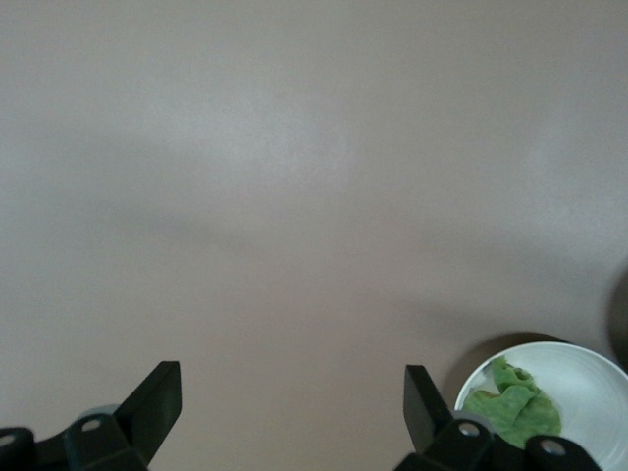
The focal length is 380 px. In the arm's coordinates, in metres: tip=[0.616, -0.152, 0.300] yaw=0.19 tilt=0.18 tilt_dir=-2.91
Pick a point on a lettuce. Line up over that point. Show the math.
Lettuce: pixel (510, 404)
Going straight down, the gripper lands at: (352, 267)
Gap right in the image ~ 0.177 m
Gap up in the image ~ -0.150 m
Image right, in the arm's axes = (cos(yaw), sin(yaw)) = (cos(0.19), sin(0.19)) = (0.982, 0.189)
Image up, in the arm's axes = (-sin(yaw), cos(yaw)) = (-0.189, 0.982)
Move = gap right * image right + gap up * image up = 0.177 * (0.982, 0.189) + (-0.150) * (-0.189, 0.982) = (0.202, -0.114) m
New position = tip + move = (0.616, -0.152) + (0.202, -0.114) = (0.818, -0.266) m
Length of the move = sqrt(0.202**2 + (-0.114)**2) = 0.232 m
Lined up to begin with (within 0.02 m)? 0.232 >= 0.02, so no
